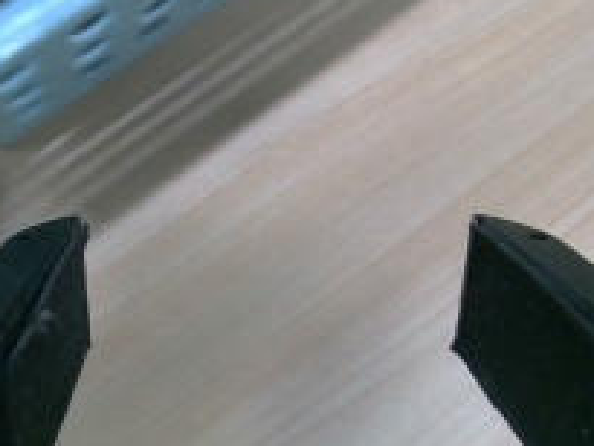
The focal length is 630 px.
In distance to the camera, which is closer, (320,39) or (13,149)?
(13,149)

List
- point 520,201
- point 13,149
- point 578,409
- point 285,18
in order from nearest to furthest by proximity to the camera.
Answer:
1. point 578,409
2. point 13,149
3. point 285,18
4. point 520,201

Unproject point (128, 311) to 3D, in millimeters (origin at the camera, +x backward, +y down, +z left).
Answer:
(-150, 22, 41)

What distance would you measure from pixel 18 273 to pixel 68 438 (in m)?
0.083

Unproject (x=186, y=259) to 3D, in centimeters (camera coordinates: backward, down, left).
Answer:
(-15.5, 0.9, 2.8)

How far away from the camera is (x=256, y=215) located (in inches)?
6.32

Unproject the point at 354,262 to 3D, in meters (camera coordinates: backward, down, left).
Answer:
(-0.169, 0.010, -0.015)

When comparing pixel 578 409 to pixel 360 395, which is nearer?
pixel 578 409

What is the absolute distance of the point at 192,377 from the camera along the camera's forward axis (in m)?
0.155

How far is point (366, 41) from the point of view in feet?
0.558

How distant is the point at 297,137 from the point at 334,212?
22 mm

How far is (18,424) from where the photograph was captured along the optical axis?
0.224 ft

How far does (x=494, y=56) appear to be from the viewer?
0.182 metres

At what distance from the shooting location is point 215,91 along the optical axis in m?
0.157

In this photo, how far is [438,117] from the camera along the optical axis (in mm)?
177

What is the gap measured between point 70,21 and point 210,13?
0.302 ft

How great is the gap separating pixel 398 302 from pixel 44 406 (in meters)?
0.112

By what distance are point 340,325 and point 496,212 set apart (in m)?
0.055

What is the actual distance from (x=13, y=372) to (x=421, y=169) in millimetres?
130

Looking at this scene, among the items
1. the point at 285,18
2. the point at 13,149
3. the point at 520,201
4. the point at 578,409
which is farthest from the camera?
the point at 520,201

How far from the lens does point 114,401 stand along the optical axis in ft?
0.489

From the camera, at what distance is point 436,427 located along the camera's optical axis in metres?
0.175

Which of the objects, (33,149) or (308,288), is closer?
(33,149)
